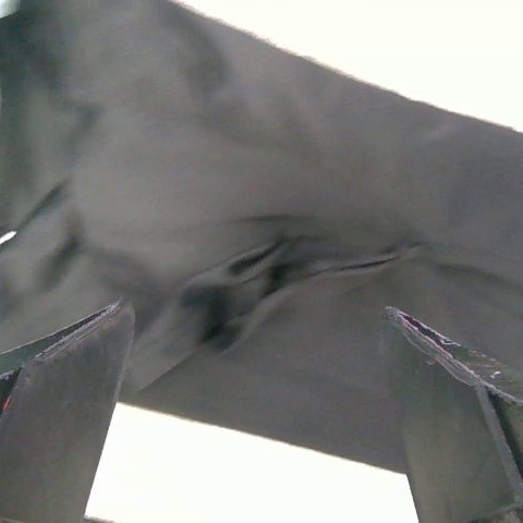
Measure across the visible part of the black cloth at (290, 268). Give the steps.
Real size ≈ 20.7 cm
Opposite edges: (254, 432), (335, 72)
Size in the image = sqrt((335 - 254)^2 + (432 - 72)^2) = 369 px
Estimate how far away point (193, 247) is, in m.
0.225
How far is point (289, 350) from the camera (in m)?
0.245
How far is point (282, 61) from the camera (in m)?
0.204
